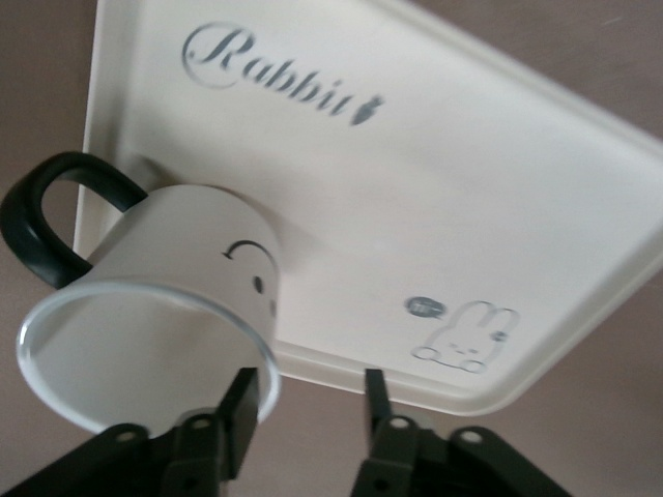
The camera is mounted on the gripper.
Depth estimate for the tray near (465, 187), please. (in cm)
20.8 centimeters.
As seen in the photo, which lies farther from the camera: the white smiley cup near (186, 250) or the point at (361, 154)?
The point at (361, 154).
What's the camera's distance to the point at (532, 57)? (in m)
0.175 meters.
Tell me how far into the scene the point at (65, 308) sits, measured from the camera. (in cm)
14.5 centimeters.
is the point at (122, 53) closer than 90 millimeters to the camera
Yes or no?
No.
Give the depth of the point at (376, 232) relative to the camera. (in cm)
22.1 centimeters.
